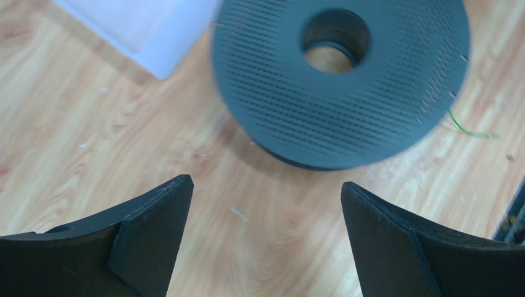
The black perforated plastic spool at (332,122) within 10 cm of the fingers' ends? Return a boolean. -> True
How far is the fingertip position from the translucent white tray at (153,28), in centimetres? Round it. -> Around 25 cm, I'd say.
